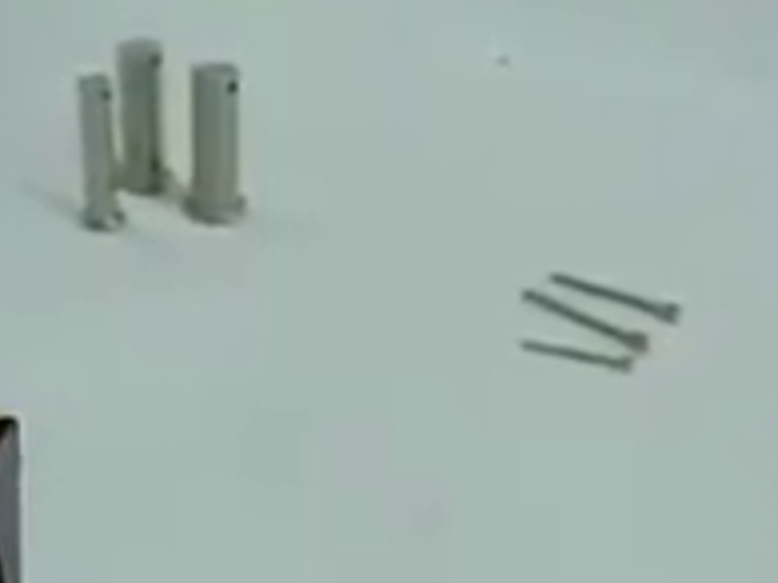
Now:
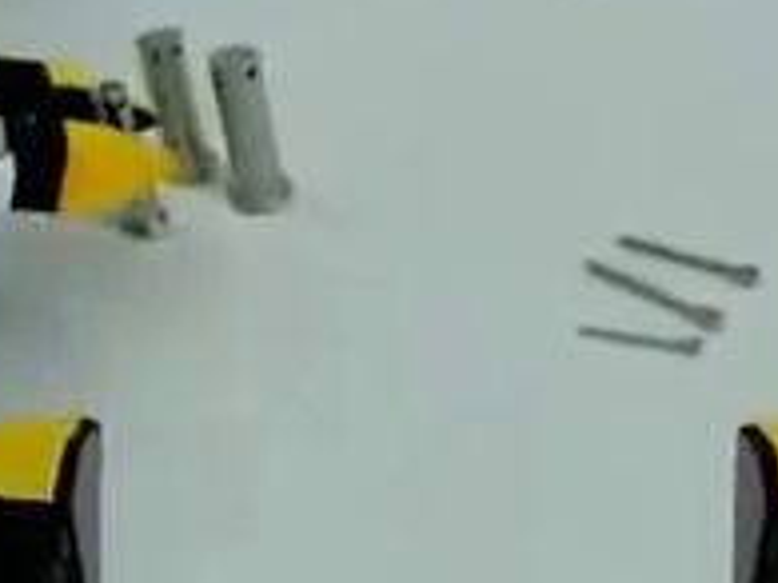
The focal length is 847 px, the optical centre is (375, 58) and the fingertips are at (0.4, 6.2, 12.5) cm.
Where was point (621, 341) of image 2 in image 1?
[559, 355]
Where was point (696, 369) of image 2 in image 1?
[627, 383]
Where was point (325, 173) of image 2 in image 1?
[273, 196]
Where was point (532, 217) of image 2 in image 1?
[470, 251]
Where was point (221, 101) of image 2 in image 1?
[195, 112]
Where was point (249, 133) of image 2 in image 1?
[216, 145]
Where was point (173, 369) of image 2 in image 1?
[117, 350]
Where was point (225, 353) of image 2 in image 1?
[181, 337]
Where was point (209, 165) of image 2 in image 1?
[163, 178]
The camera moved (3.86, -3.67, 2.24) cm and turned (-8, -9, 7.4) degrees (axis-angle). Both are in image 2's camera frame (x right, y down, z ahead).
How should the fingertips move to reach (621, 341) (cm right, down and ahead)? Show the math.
In image 1: (559, 355)
Lens distortion: large, but it mostly cancels out here
Without the rotation = (559, 355) rotated by (8, 9, -7.4) degrees = (725, 204)
Shift in y = 204 − 341 = -137 px
Pixels from centre = 204 − 58 = 146 px
Depth = (focal length × move down − pixels from centre × move ahead) ÷ shift = (847 × (-3.67) − 146 × 2.24) ÷ (-137) = (-3108.49 − 327.04) ÷ (-137) = -3435.53 ÷ (-137) = 25.1 cm
Right of the camera ≈ 7.8 cm
Down from the camera ≈ 9.0 cm
From the fingertips = (right, down, depth) − fingertips = (7.8, 9.0, 25.1) − (0.4, 6.2, 12.5) = (7.4, 2.8, 12.6) cm
Would closing now pinch that exact spot? no
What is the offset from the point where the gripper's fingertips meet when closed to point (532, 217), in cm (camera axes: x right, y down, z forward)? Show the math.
In image 1: (470, 251)
Lens distortion: small
Without the rotation = (470, 251) rotated by (8, 9, -7.4) degrees = (622, 111)
Shift in y = 111 − 217 = -106 px
Pixels from centre = 111 − 58 = 53 px
Depth = (focal length × move down − pixels from centre × move ahead) ÷ shift = (847 × (-3.67) − 53 × 2.24) ÷ (-106) = (-3108.49 − 118.72) ÷ (-106) = -3227.21 ÷ (-106) = 30.4 cm
Right of the camera ≈ 5.8 cm
Down from the camera ≈ 5.9 cm
From the fingertips = (right, down, depth) − fingertips = (5.8, 5.9, 30.4) − (0.4, 6.2, 12.5) = (5.4, -0.3, 17.9) cm
Would closing now pinch that exact spot? no
